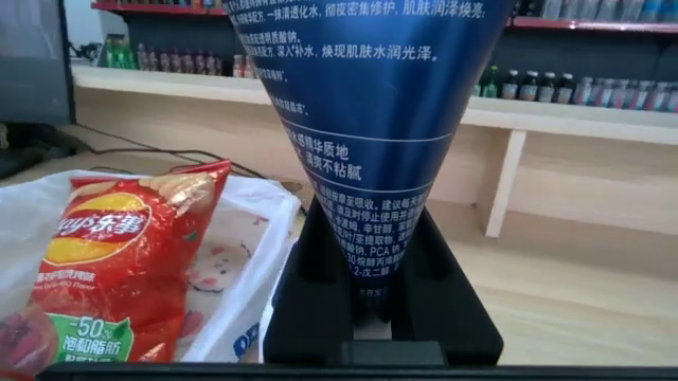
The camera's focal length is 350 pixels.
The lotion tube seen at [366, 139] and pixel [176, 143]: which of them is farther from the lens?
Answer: Depth comparison of the lotion tube seen at [366, 139] and pixel [176, 143]: the farther is pixel [176, 143].
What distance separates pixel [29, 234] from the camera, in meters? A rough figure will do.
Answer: Pixel [29, 234] sits 0.32 m from the camera.
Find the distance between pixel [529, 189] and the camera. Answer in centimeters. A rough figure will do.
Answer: In camera coordinates, pixel [529, 189] has a depth of 53 cm.
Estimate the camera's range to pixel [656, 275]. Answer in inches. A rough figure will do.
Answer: The estimated depth of pixel [656, 275] from the camera is 17 in.
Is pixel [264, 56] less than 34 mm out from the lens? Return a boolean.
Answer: false
